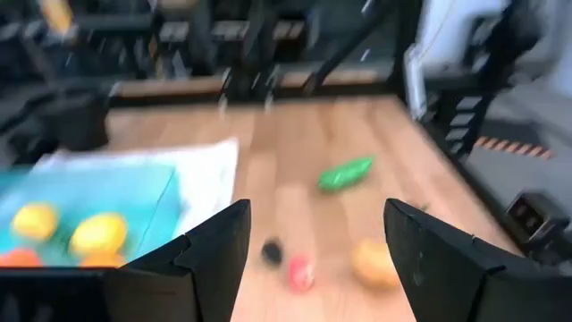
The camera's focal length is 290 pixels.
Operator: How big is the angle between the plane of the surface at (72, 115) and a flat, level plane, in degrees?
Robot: 84
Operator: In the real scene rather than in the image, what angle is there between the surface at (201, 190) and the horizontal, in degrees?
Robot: 1
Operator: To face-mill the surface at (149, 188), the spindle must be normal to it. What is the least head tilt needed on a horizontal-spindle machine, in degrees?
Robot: 4
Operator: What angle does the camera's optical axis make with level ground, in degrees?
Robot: 36
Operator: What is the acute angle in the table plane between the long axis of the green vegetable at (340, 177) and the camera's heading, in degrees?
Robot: 67
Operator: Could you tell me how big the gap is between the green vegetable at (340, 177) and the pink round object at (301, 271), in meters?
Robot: 0.130
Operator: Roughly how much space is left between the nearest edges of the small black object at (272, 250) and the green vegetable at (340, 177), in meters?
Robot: 0.121
